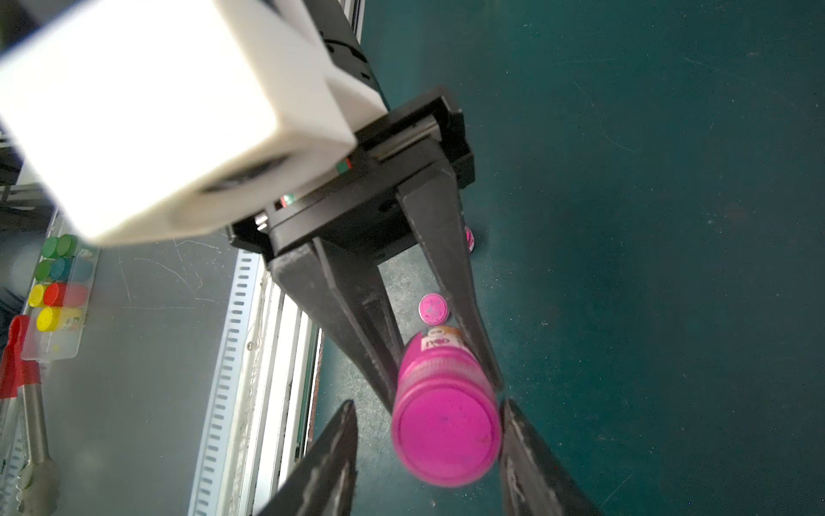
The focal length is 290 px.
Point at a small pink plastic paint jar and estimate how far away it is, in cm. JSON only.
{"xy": [445, 413], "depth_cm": 7.9}
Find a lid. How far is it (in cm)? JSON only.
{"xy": [433, 310], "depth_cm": 32.4}
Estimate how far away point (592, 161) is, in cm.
32.0
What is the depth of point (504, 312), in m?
0.309
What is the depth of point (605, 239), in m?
0.300
